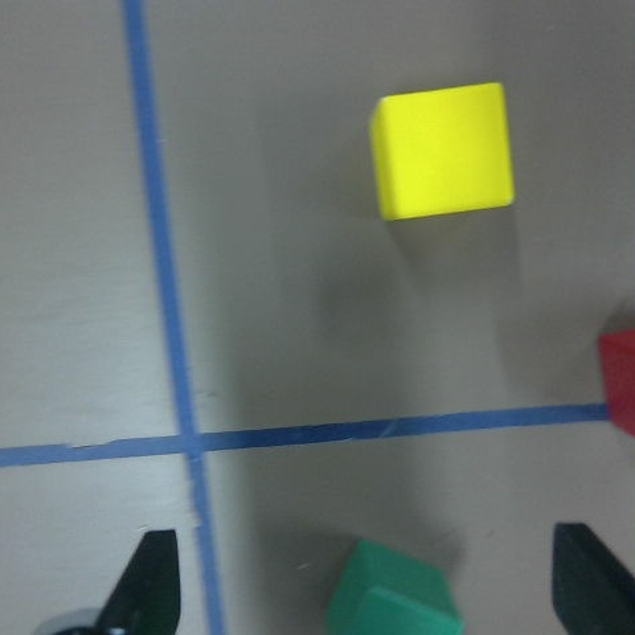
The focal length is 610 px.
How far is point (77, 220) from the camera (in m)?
0.300
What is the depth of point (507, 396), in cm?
31.9
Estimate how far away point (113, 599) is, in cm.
11.5
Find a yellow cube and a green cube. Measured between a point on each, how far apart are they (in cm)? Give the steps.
Yellow cube: at (439, 142), depth ≈ 25.0 cm
Green cube: at (390, 594), depth ≈ 28.3 cm
Gap in the image plane ≈ 20.0 cm
Depth gap = 28.3 - 25.0 = 3.3 cm
Total distance = sqrt(gap in the image plane^2 + depth gap^2) = sqrt(20.0^2 + 3.3^2) = 20.3 cm
